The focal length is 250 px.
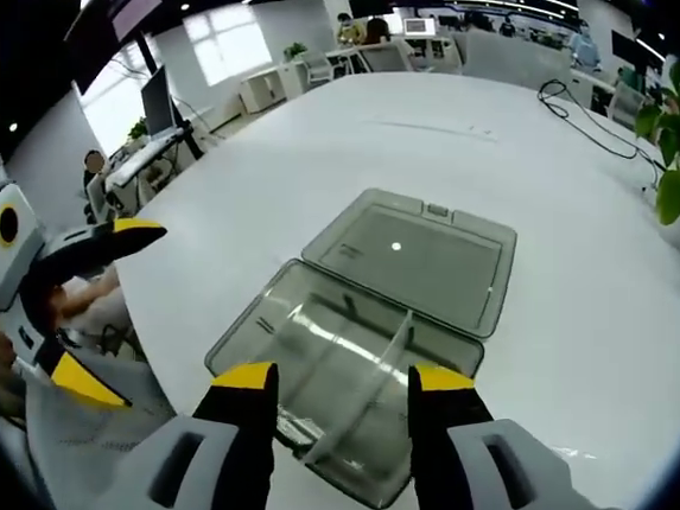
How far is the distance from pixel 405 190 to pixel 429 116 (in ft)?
0.916

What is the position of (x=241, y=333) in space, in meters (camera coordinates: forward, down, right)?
(0.179, 0.062, -0.077)

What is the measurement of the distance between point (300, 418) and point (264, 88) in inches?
197.37

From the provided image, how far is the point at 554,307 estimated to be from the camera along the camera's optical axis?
0.159 metres

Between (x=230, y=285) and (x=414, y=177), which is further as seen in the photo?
(x=414, y=177)

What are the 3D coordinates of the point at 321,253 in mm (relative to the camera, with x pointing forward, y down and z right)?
(223, -2, -17)

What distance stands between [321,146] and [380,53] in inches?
68.87

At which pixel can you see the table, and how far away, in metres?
(261,166), 0.457 metres

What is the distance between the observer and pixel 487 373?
0.149 meters

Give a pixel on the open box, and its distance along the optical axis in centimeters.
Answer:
(242,326), 17.8 centimeters

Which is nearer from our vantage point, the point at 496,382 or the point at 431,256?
the point at 496,382

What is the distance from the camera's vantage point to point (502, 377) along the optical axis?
0.143 meters

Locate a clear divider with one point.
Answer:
(381, 354)

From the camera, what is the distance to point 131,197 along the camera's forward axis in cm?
193.0

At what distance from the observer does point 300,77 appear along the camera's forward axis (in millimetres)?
2992

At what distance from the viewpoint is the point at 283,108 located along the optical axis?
768mm

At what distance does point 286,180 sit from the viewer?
0.390 metres

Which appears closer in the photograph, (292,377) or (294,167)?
(292,377)

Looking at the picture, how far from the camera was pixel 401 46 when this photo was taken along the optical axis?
132.8 cm

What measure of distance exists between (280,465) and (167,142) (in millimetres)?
844
